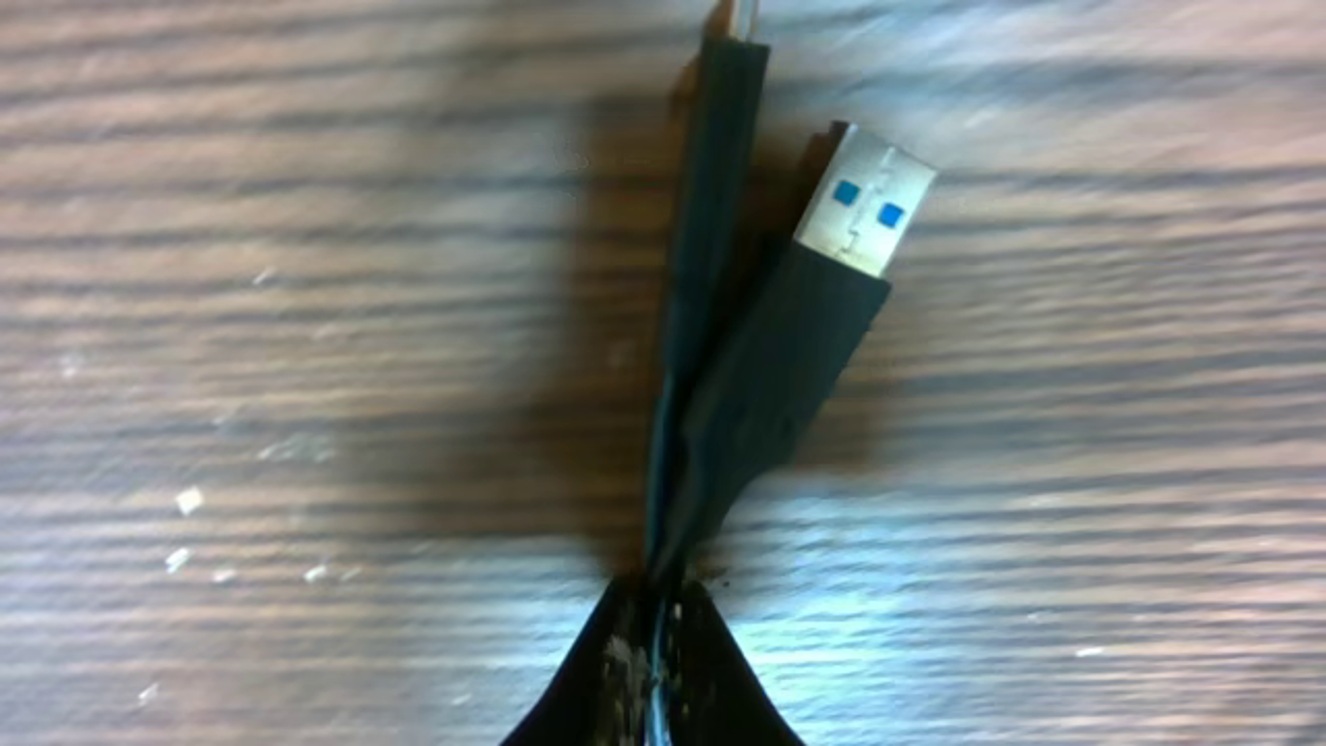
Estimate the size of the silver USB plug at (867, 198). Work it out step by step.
Physical size: about 1.4 cm
Edges: (837, 260), (894, 145)
Size in the image = sqrt((894 - 837)^2 + (260 - 145)^2) = 128 px
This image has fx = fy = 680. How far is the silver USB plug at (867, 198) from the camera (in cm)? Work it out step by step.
Depth = focal length * physical size / size in the image = 680 * 1.4 / 128 = 7.4 cm
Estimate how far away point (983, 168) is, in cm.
7.5
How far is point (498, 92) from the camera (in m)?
0.075
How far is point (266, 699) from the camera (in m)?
0.105
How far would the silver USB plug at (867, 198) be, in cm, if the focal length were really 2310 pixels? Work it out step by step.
Depth = focal length * physical size / size in the image = 2310 * 1.4 / 128 = 25.3 cm
